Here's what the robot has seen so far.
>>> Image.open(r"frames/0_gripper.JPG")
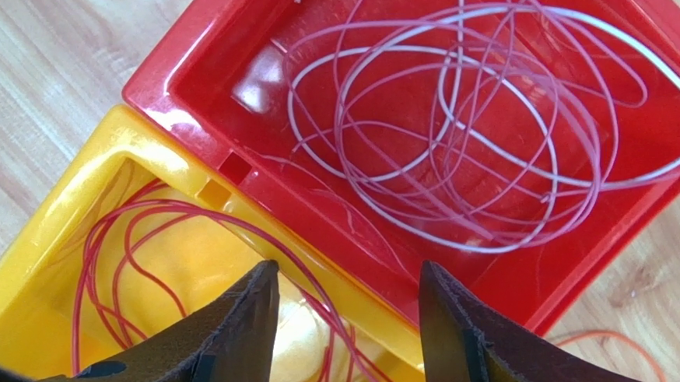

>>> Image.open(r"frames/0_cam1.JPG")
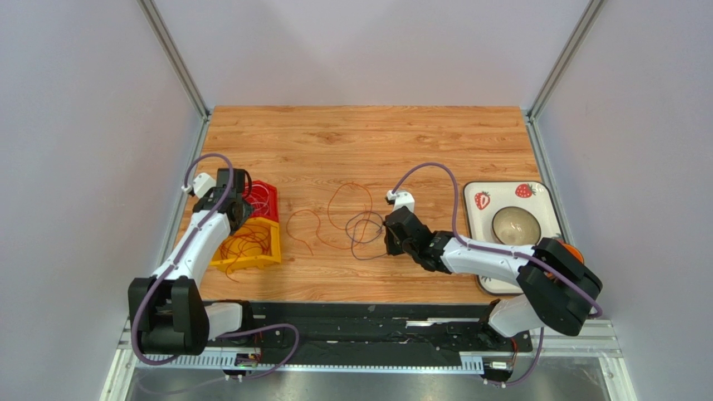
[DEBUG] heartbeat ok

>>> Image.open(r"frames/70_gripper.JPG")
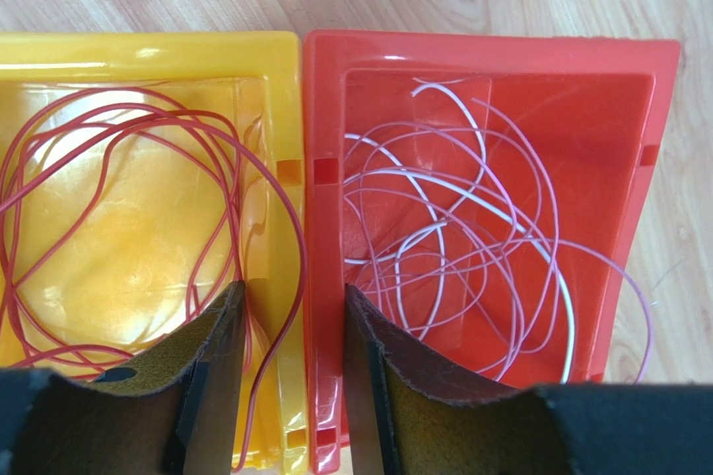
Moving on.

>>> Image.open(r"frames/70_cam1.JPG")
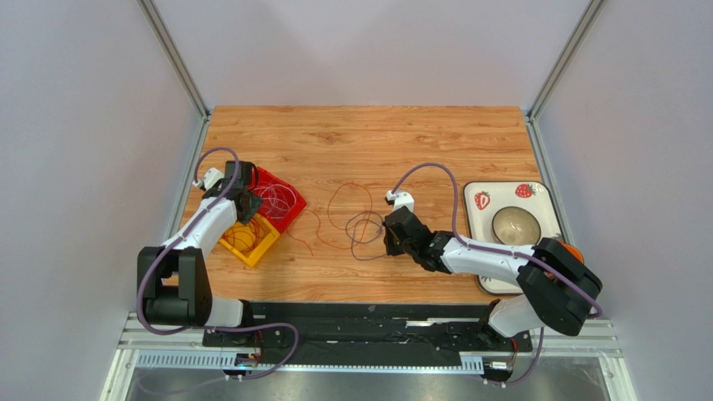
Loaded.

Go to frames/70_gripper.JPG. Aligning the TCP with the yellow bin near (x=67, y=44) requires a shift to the left.
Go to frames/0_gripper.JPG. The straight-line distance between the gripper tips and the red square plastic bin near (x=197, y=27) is 7.9 cm.
